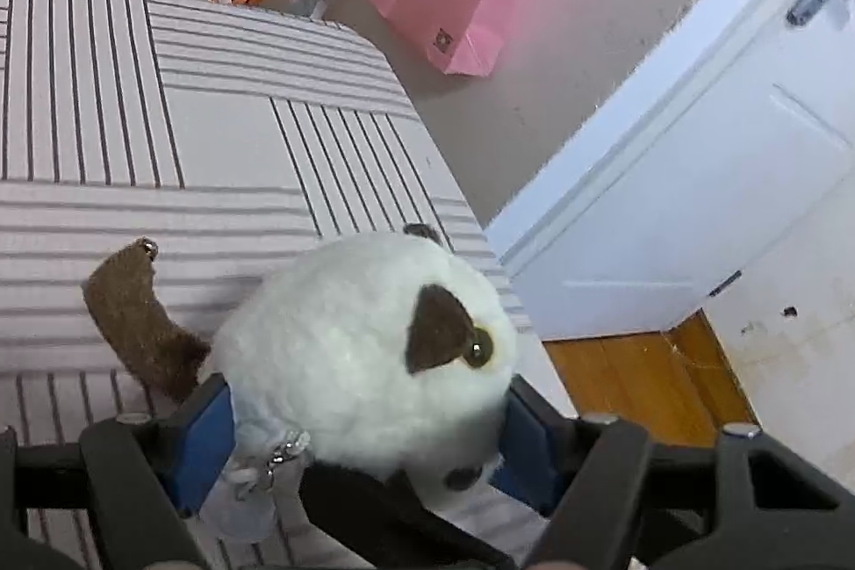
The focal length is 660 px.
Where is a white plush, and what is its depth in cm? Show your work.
Pixel: (309, 354)
Opposite edges: (228, 318), (506, 390)
Span in the image = √((506 - 228)² + (390 - 318)²) = 287 px
True span ≈ 6.5 cm
Distance from the camera = focal length · true span / span in the image = 660 · 6.5 / 287 = 14.9 cm
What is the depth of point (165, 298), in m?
0.22
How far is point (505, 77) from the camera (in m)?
0.83
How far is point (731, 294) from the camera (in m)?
1.48
